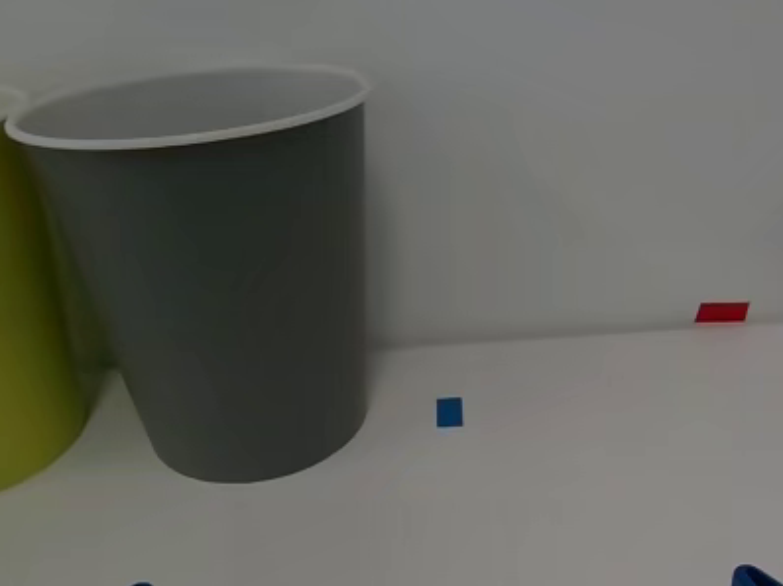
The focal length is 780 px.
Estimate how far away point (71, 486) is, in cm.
50.9
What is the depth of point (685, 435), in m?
0.529
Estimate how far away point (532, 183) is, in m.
0.588
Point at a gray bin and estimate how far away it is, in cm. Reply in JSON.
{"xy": [223, 258], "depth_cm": 41.1}
